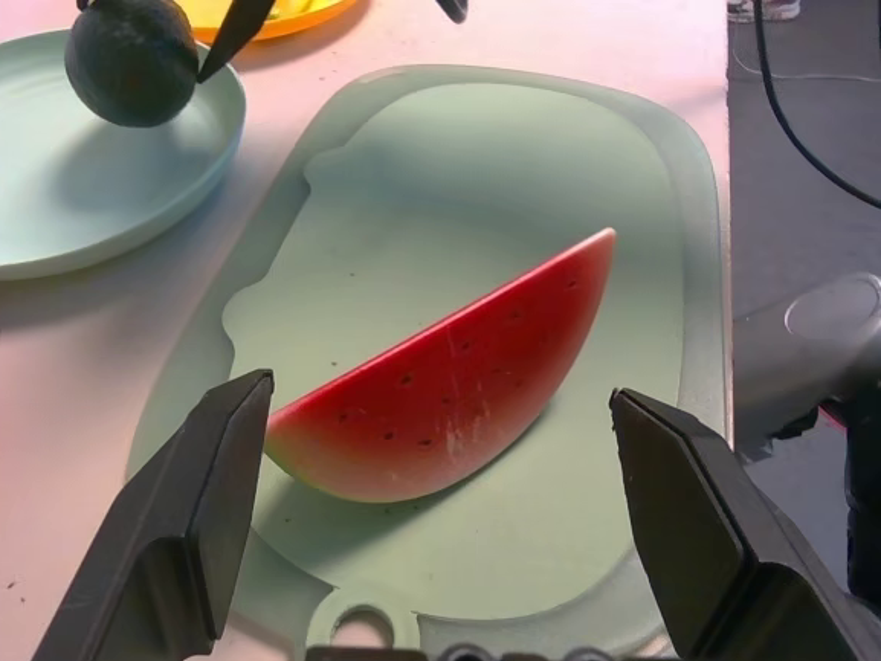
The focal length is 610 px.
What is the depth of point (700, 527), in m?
0.090
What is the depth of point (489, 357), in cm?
17.6
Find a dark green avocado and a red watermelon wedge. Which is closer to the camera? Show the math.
Dark green avocado: pixel (133, 60), depth ≈ 26.9 cm
Red watermelon wedge: pixel (408, 423), depth ≈ 17.4 cm
Compare the depths: 17.4 < 26.9
Closer to the camera: red watermelon wedge
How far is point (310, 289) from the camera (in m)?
0.266
